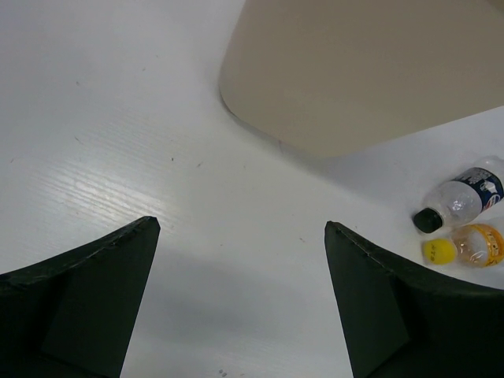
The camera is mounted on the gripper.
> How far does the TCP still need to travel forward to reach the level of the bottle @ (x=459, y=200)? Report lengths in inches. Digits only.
6.2
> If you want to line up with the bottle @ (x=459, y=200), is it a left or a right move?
right
